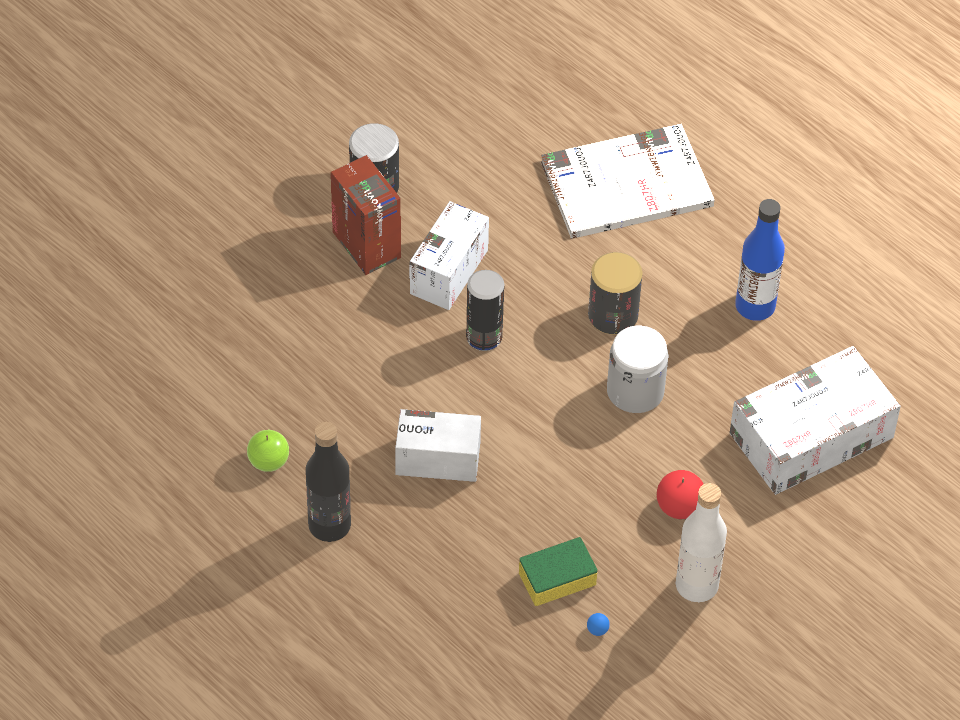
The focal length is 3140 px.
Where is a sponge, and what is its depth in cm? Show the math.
Position in the image: (557, 571)
Edges: (524, 583), (591, 559)
Span in pixels = sqrt((591 - 524)^2 + (583 - 559)^2) = 71 px
Physical span ≈ 10.0 cm
Distance = focal length * physical span / span in pixels = 3140 * 10.0 / 71 = 442.3 cm
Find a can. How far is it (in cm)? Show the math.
Position in the image: (614, 292)
Edges: (611, 333), (618, 252)
Span in pixels = sqrt((618 - 611)^2 + (333 - 252)^2) = 81 px
Physical span ≈ 12.3 cm
Distance = focal length * physical span / span in pixels = 3140 * 12.3 / 81 = 476.8 cm
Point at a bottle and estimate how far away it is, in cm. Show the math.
Position in the image: (702, 548)
Edges: (681, 539), (724, 545)
Span in pixels = sqrt((724 - 681)^2 + (545 - 539)^2) = 43 px
Physical span ≈ 5.9 cm
Distance = focal length * physical span / span in pixels = 3140 * 5.9 / 43 = 430.8 cm
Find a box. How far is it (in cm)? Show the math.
Position in the image: (814, 419)
Edges: (744, 453), (884, 385)
Span in pixels = sqrt((884 - 744)^2 + (453 - 385)^2) = 156 px
Physical span ≈ 22.1 cm
Distance = focal length * physical span / span in pixels = 3140 * 22.1 / 156 = 444.8 cm
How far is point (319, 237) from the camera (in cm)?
470.4
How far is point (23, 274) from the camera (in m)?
4.66
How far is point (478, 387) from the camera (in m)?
4.55
